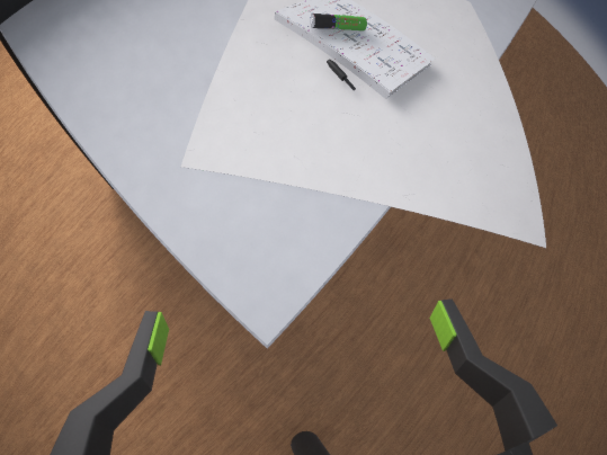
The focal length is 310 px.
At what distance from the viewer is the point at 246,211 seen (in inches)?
9.41

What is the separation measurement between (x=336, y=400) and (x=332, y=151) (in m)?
0.840

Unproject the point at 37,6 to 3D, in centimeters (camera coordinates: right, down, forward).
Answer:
(-43.7, -38.6, 28.7)

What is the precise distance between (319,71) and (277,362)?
2.630 feet

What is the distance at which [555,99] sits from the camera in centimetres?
172.8

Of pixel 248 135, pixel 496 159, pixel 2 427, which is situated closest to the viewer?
pixel 248 135

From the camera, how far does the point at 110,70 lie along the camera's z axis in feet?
0.858

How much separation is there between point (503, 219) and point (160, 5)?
49.3 cm

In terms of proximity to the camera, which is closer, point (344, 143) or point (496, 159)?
point (344, 143)

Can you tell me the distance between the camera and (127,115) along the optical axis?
248mm

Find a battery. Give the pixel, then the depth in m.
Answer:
[338,21], 0.300 m

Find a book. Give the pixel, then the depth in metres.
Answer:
(359, 48), 0.309 metres

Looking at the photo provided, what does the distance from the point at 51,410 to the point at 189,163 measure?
106.3 cm

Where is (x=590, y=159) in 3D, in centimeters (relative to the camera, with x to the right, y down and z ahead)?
(219.0, -53.8, 161.1)

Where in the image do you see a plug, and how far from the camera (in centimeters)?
[339, 73], 29.6 centimeters

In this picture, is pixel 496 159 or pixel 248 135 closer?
pixel 248 135

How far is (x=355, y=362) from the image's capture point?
90.2 centimetres

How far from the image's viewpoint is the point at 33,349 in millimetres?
700

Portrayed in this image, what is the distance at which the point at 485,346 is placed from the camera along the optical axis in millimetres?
998

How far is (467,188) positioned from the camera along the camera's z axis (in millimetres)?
289
